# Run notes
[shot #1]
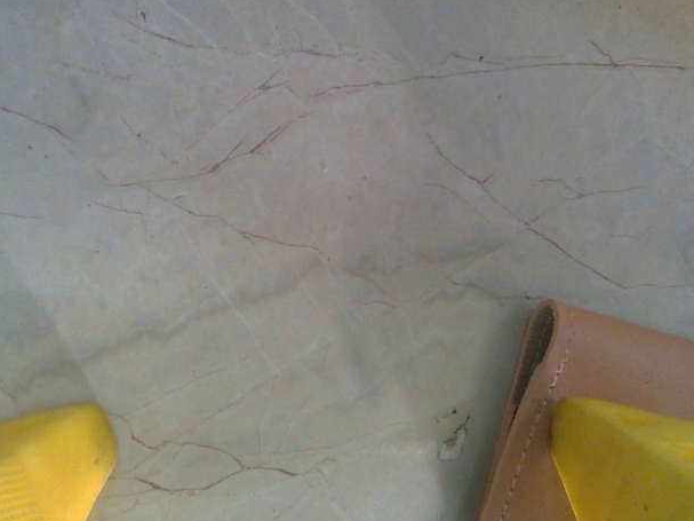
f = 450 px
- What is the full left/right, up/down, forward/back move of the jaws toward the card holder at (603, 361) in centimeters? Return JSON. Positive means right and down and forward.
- {"right_cm": 5.7, "down_cm": -1.2, "forward_cm": 0.4}
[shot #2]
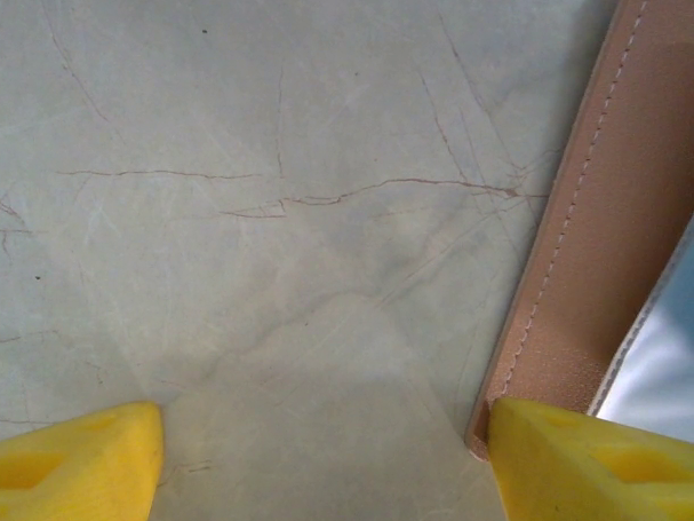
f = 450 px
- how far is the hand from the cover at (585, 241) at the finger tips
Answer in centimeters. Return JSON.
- {"answer_cm": 6.5}
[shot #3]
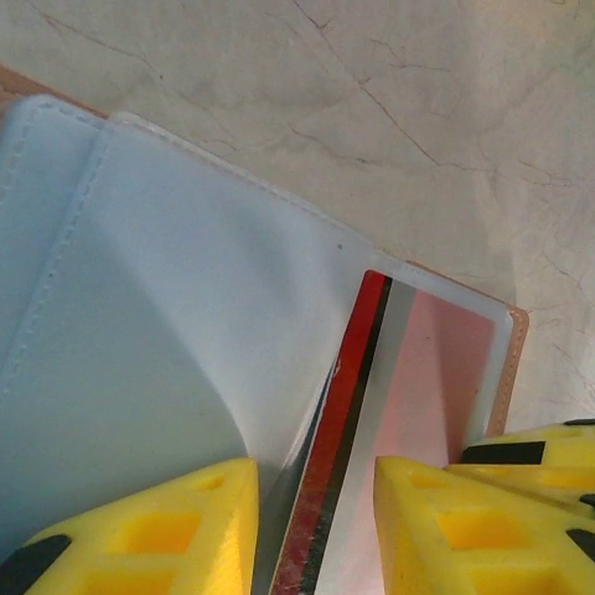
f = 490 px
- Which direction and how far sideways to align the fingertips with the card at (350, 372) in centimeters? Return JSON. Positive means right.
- {"right_cm": 0.8}
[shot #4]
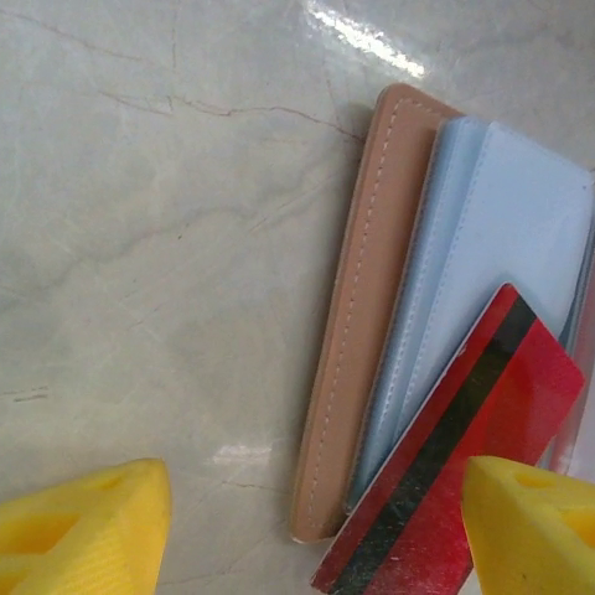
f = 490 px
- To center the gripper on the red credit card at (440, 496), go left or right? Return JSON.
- {"answer": "right"}
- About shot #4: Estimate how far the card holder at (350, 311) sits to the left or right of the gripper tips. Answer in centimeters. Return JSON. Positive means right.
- {"right_cm": 0.8}
